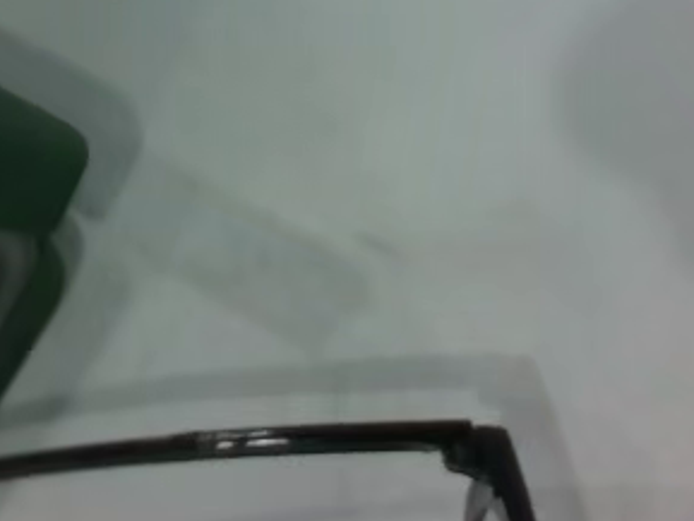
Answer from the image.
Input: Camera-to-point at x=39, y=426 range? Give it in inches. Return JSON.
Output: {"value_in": 9.7}
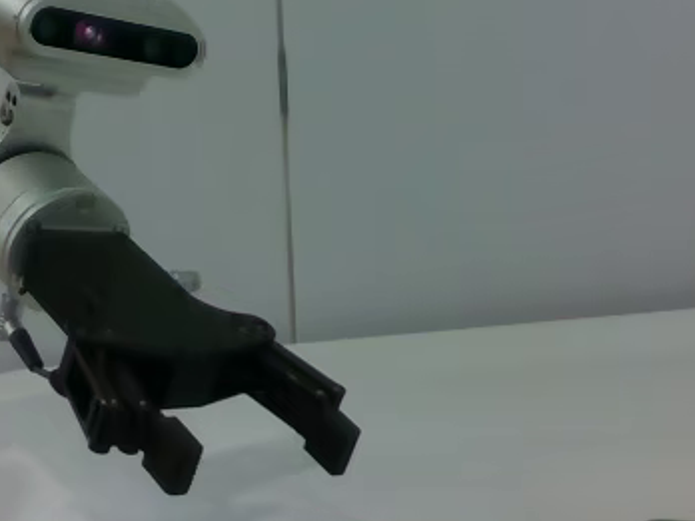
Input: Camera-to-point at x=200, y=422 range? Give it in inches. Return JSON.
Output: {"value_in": 26.8}
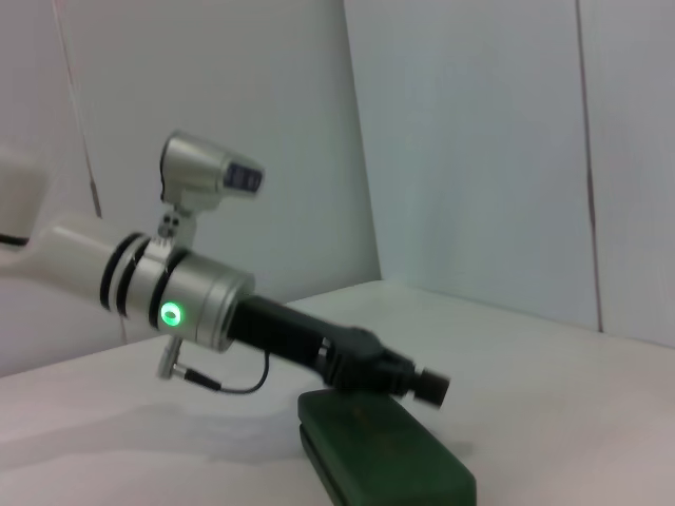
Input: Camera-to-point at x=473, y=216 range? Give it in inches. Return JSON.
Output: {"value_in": 29.5}
